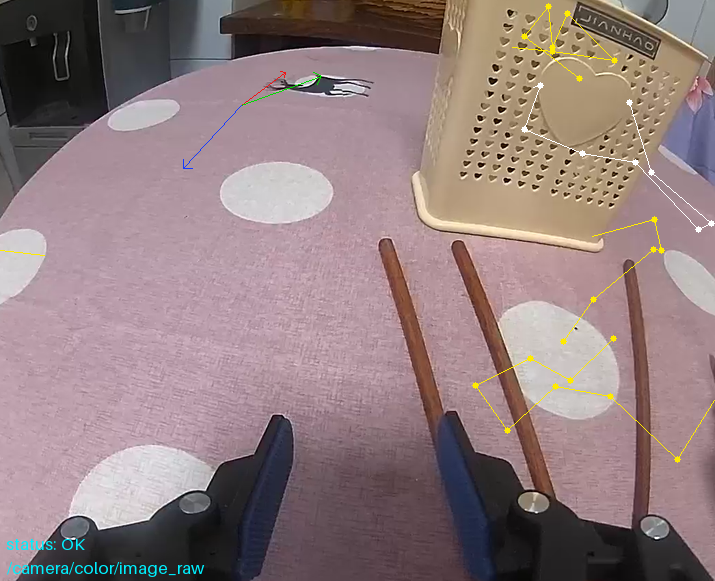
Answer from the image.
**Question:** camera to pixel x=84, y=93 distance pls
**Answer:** It's 63.3cm away.

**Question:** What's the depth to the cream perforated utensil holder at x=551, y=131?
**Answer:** Approximately 19.4cm.

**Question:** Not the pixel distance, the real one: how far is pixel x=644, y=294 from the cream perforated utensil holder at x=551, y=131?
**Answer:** It comes to 12.9cm.

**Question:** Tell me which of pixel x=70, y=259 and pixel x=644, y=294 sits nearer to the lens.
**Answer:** That's pixel x=70, y=259.

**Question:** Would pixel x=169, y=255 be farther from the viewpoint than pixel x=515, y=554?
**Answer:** yes

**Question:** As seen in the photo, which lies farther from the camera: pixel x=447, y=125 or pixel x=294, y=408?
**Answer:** Pixel x=447, y=125 sits farther back.

